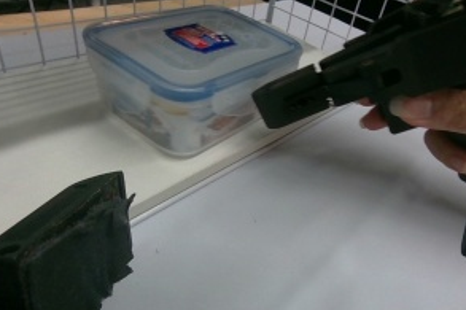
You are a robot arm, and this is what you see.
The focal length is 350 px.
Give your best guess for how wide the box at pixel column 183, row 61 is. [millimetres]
To fit around the box at pixel column 183, row 61, the fingers should spread 126 millimetres.
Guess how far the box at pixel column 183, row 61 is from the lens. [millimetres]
The box at pixel column 183, row 61 is at a depth of 195 millimetres.
